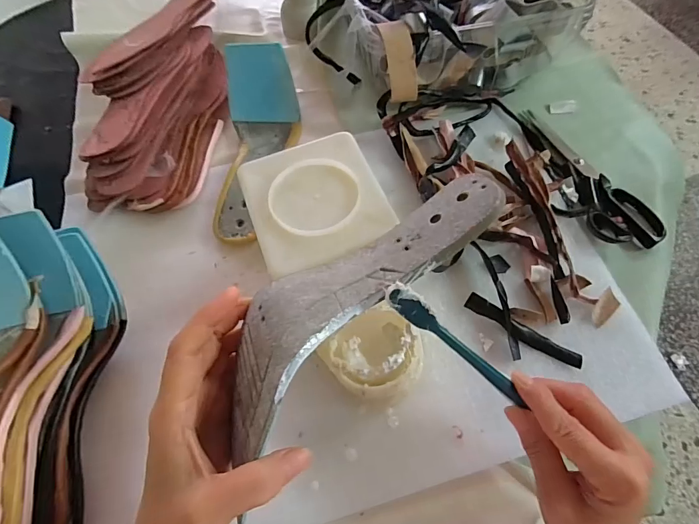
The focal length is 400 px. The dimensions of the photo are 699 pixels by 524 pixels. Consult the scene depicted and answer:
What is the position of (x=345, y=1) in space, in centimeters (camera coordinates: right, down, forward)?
(-0.2, -28.8, 44.2)

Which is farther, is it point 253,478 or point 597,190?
point 597,190

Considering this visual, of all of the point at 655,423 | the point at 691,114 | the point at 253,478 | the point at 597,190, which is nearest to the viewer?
the point at 253,478

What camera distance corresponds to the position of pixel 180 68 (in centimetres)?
50.4

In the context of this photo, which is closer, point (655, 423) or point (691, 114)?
point (655, 423)

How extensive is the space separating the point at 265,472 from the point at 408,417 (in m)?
0.153

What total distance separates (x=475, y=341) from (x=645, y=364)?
0.142m

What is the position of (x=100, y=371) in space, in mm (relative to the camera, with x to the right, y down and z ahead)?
(-201, 90, 350)

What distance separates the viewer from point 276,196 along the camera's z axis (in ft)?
0.986

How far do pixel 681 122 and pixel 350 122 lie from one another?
1458 mm

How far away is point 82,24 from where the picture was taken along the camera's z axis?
25.23 inches

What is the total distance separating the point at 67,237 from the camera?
0.329 m

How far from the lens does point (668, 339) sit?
96.9cm

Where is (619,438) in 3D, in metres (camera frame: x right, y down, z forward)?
(0.154, 0.101, 0.212)

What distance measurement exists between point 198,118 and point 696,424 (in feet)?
4.003

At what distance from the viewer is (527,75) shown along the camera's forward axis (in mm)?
489

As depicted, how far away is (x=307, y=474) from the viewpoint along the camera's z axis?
1.018ft

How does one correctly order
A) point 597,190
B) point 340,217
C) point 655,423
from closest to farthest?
point 340,217
point 597,190
point 655,423

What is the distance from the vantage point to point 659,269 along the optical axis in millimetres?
367

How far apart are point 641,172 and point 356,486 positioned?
1.485 ft

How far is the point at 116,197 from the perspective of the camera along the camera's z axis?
433 mm

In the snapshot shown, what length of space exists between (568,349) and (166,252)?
391 millimetres

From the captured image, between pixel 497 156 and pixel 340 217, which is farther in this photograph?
pixel 497 156
